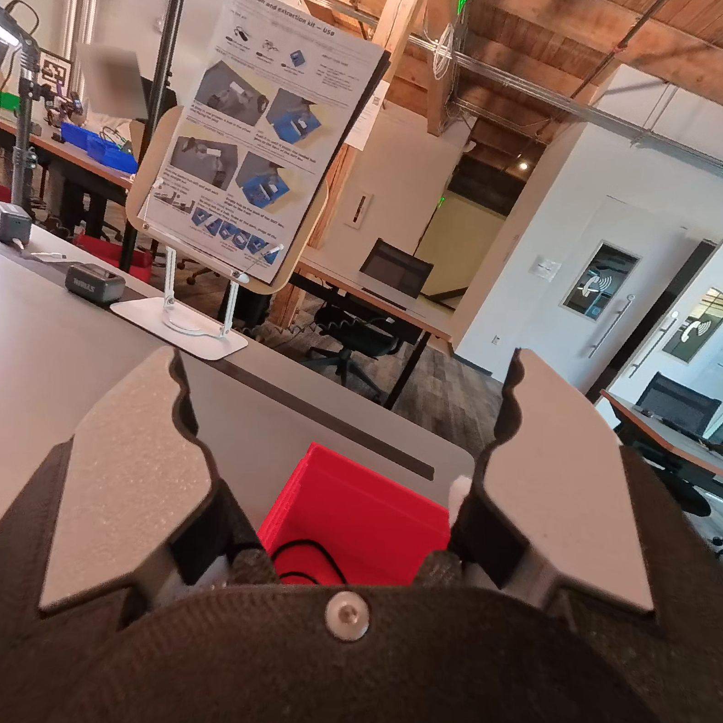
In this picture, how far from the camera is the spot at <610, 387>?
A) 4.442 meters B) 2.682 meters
A
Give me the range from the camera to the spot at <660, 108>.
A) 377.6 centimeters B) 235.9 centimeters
A
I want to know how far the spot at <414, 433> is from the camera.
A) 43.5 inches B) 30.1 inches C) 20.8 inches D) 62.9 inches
B
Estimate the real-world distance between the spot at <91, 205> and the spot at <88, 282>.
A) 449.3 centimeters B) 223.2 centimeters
B
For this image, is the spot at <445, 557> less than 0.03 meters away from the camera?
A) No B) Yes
A
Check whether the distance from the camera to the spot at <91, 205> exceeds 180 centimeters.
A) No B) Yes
B
